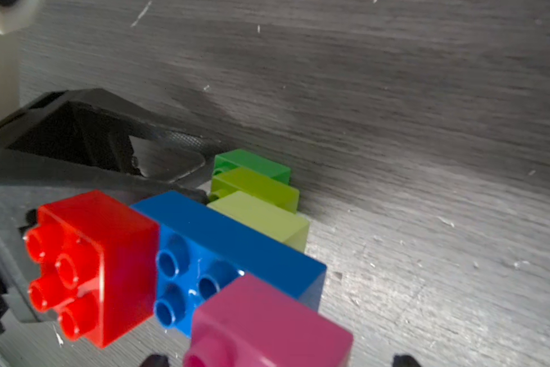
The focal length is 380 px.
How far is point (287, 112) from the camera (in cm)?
17.6
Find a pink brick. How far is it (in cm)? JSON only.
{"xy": [268, 354], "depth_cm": 7.7}
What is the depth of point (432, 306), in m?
0.154
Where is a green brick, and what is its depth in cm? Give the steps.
Pixel: (271, 220)
Endpoints: (221, 198), (307, 236)
Span in the image = √((307 − 221)² + (236 − 198)²) = 94 px
Actual span ≈ 3.4 cm
Depth = focal length × actual span ÷ span in the image = 380 × 3.4 ÷ 94 = 13.7 cm
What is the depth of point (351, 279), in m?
0.173
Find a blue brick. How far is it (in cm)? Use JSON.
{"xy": [208, 249], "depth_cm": 10.5}
